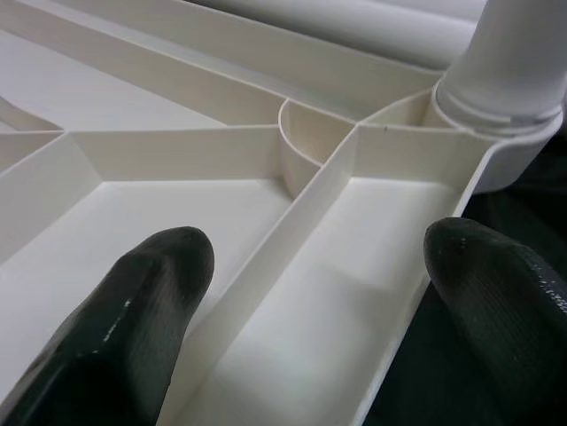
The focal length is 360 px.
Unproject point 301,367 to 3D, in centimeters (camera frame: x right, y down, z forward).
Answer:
(0.5, 5.0, 11.3)

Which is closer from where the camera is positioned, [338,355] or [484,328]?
[484,328]

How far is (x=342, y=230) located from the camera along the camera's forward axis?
5.91 inches

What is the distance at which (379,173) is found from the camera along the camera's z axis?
16.7 centimetres

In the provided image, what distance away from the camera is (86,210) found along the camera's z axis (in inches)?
6.93

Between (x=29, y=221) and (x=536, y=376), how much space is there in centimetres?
18.8

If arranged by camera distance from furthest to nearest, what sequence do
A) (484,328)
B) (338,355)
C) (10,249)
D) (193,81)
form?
(193,81) > (10,249) > (338,355) > (484,328)

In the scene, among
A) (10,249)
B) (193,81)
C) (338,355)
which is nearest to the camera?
(338,355)

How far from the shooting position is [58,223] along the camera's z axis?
17.0 cm

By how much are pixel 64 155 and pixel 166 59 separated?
7.9 cm

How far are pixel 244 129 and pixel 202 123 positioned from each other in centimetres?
3.0

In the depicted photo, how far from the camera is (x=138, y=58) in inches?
8.14

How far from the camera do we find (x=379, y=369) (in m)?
0.10

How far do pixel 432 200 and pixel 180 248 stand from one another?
0.12 meters

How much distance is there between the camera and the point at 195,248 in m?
0.09

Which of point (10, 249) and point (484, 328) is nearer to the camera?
point (484, 328)

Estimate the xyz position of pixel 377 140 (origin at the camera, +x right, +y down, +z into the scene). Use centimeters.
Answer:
(4.0, -3.0, 15.8)

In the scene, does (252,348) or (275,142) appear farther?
(275,142)

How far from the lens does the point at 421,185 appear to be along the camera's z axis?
0.16 meters

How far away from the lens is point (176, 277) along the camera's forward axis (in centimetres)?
7.6

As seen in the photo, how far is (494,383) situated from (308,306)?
66 millimetres

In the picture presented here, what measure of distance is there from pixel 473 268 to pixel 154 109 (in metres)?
0.18

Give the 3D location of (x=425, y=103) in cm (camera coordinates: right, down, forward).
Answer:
(6.9, -5.2, 17.6)
